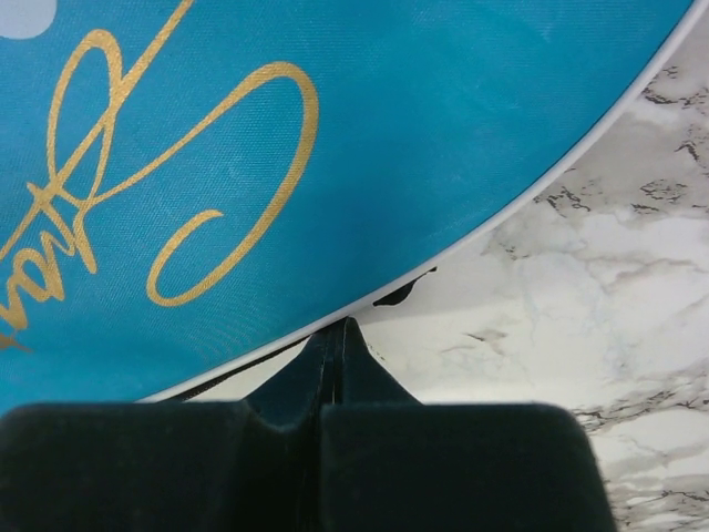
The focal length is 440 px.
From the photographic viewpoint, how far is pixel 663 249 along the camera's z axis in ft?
0.473

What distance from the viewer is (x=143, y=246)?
0.391ft

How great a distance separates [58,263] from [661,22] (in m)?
0.166

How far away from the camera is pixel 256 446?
0.043 metres

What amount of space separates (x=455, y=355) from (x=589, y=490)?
13.8 cm

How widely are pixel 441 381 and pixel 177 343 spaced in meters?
0.099

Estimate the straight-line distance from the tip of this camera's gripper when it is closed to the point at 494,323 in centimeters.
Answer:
5.7

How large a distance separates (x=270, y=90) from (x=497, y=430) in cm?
9.3

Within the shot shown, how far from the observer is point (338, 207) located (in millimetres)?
114

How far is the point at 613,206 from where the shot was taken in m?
0.136

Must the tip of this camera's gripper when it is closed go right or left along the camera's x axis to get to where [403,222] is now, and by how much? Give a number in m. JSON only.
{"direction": "right", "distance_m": 0.018}

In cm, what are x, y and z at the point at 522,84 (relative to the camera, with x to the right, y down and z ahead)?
(3.9, -4.3, 10.1)

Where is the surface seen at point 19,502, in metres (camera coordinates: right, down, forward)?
(-0.024, 0.016, 0.030)

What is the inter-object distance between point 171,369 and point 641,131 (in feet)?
0.522

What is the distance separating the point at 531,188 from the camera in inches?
4.41

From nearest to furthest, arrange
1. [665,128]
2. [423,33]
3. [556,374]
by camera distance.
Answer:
1. [423,33]
2. [665,128]
3. [556,374]

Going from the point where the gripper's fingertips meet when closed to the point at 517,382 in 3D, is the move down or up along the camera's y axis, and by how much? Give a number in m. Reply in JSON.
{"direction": "down", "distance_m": 0.026}

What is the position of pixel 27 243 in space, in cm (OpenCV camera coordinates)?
(-9.2, -0.7, 11.9)

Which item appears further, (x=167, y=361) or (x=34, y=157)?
(x=167, y=361)

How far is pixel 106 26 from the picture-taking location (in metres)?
0.097

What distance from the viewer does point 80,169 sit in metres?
0.111

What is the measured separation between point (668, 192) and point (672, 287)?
3.9cm

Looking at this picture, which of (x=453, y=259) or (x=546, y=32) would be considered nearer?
(x=546, y=32)

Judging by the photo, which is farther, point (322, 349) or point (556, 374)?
point (556, 374)

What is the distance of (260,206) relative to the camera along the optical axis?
11.4 cm

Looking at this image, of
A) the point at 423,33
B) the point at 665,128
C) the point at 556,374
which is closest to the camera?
the point at 423,33

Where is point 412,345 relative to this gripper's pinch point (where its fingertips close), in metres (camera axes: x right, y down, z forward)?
(0.027, 0.009, 0.013)
